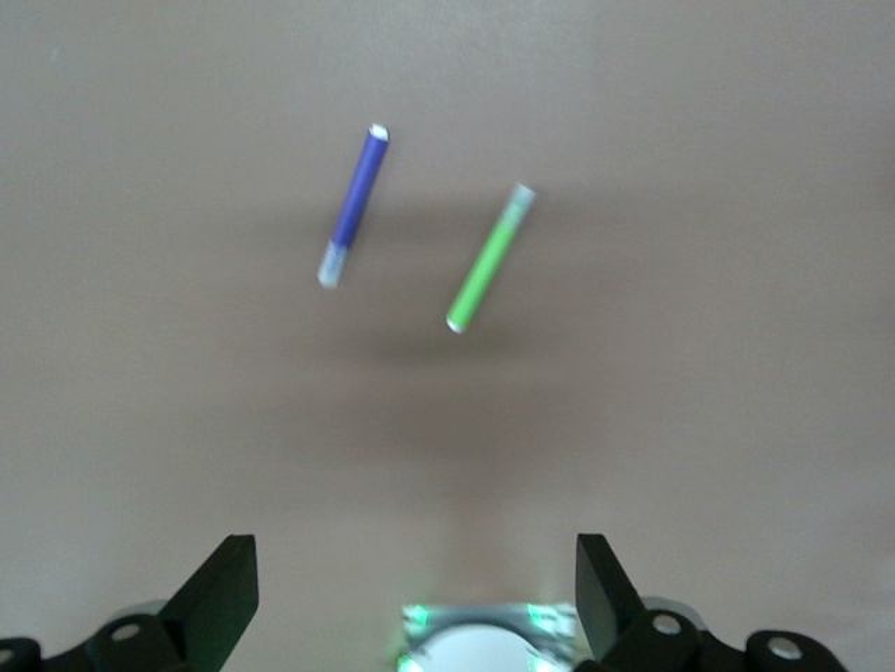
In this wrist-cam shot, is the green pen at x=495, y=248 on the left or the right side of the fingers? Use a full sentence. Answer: The side of the gripper that the green pen at x=495, y=248 is on is the right.
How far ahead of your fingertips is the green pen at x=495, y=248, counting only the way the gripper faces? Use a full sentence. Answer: The axial distance from the jaws to the green pen at x=495, y=248 is 289 mm.
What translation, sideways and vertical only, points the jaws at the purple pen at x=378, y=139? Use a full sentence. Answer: The horizontal and vertical correction to target the purple pen at x=378, y=139 is 46 mm to the left and 193 mm up.
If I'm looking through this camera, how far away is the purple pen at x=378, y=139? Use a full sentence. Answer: The purple pen at x=378, y=139 sits 407 mm from the camera.
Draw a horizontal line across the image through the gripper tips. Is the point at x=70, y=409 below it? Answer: No.
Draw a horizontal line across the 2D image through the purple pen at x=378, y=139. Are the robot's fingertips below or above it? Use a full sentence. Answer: In the 2D image, the robot's fingertips are below the purple pen at x=378, y=139.
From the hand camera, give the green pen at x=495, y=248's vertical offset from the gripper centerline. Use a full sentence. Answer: The gripper's vertical error to the green pen at x=495, y=248, expressed in its own frame, is 113 mm up.
